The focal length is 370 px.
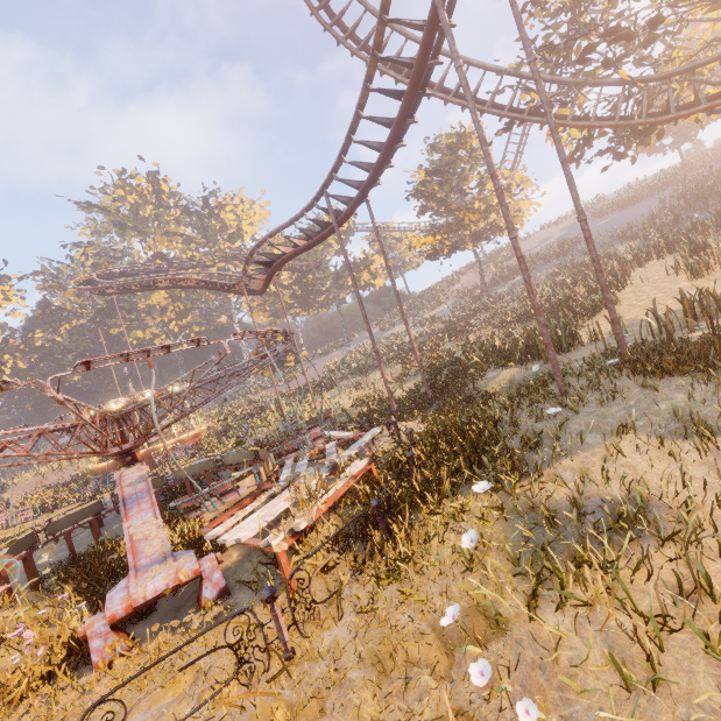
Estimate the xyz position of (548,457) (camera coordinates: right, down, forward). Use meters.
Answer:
(3.09, 1.59, 6.20)

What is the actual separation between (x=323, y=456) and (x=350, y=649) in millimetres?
10664

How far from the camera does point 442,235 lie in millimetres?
33739

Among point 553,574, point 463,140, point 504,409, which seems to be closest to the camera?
point 553,574

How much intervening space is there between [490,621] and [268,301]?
6423cm

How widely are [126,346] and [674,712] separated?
89070mm

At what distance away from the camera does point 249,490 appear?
8.27 m

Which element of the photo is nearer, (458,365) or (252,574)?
(252,574)

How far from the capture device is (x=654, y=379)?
7403 millimetres

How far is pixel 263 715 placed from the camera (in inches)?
138

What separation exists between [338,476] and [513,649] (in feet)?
13.9

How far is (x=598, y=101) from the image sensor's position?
15.8 metres

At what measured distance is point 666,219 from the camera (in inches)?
1189

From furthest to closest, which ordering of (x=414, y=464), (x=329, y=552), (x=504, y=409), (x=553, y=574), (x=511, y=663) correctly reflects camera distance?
1. (x=504, y=409)
2. (x=414, y=464)
3. (x=329, y=552)
4. (x=553, y=574)
5. (x=511, y=663)

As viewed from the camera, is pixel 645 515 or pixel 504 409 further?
pixel 504 409

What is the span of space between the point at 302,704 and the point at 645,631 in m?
3.02

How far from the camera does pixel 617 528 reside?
13.4 feet

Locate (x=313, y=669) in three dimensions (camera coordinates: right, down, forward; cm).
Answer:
(-48, 318, 388)

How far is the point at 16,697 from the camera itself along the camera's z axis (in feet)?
15.3

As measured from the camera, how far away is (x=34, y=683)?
4.83 m

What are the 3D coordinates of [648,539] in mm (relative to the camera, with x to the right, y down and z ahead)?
(2969, 1847, 3901)

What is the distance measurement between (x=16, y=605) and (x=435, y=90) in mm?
23749

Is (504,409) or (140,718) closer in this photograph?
(140,718)
